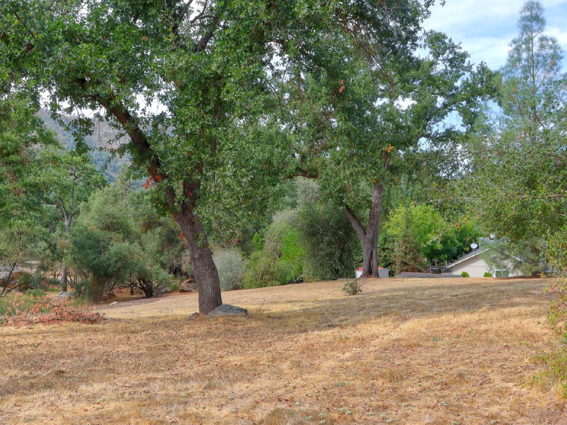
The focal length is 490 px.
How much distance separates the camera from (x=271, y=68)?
944 cm

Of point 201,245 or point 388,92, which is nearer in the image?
point 201,245

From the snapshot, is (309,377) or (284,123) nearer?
(309,377)

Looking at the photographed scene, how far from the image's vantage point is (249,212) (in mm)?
8377

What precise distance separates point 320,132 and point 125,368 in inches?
289

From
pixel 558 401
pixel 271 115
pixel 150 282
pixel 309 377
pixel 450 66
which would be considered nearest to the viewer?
pixel 558 401

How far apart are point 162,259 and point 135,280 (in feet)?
7.98

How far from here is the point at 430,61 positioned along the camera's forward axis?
18251 mm

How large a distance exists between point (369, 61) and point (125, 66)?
487cm

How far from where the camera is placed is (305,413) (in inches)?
175

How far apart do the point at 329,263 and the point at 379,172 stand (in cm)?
1443

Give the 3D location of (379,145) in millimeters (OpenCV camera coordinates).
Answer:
(2035, -1423, 10495)

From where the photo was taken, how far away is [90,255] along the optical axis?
85.8 ft

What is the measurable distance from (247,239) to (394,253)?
11275 millimetres

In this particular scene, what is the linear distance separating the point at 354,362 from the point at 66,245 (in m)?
24.4

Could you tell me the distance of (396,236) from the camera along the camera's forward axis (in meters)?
37.1

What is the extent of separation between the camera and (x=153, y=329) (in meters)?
9.61

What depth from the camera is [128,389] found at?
546 centimetres

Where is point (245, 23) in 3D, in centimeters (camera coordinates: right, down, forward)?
(-62, -307, 800)

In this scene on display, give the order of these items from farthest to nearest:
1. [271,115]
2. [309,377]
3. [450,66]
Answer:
[450,66], [271,115], [309,377]

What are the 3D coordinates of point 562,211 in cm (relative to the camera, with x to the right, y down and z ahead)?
(385, -2, 680)

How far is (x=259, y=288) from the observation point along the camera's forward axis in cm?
2292
